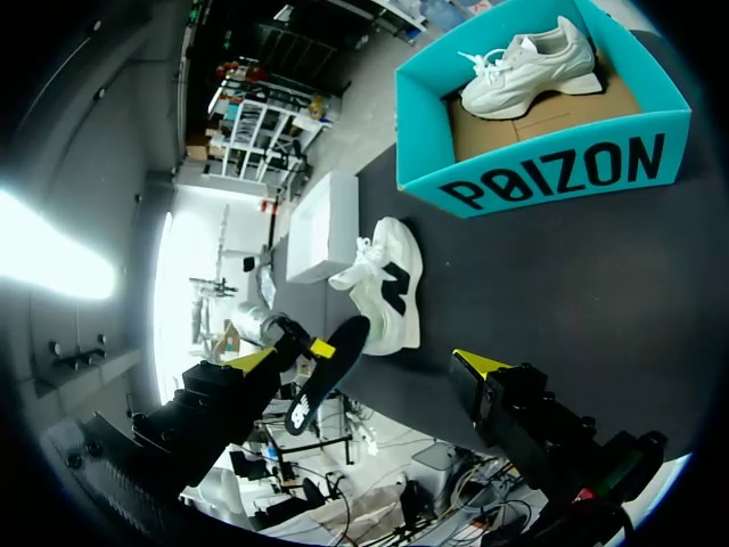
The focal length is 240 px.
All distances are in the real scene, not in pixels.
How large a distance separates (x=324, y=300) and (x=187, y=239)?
14.788ft

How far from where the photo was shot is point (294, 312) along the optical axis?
1127 mm

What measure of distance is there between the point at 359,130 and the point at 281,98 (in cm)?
134.6

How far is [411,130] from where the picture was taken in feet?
1.150

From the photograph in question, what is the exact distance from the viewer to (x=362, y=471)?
1714mm

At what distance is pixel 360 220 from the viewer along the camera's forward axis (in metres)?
0.693

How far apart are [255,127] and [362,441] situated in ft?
13.949

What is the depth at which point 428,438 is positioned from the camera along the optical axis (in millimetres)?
1240

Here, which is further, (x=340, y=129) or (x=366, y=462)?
(x=340, y=129)

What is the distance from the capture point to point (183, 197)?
378.4 cm

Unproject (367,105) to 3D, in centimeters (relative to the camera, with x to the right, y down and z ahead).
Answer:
(1.0, -187.0, 230.9)

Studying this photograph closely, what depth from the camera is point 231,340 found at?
11.621ft

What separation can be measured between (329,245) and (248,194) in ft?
15.659

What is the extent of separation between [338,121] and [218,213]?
10.075ft

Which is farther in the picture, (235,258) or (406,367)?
(235,258)

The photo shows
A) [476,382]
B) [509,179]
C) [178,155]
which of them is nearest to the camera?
[476,382]

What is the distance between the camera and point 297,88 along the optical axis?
271.4 centimetres

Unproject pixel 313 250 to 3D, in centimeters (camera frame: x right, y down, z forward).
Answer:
(-21.3, -7.6, 96.2)

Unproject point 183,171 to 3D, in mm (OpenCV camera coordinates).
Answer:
(-3873, -2068, 3729)

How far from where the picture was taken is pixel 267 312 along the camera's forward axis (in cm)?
54.7

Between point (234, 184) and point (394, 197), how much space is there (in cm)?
498.3

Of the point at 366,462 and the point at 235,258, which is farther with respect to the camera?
the point at 235,258

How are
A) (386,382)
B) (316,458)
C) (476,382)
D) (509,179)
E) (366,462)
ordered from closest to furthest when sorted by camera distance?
(476,382) < (509,179) < (386,382) < (366,462) < (316,458)
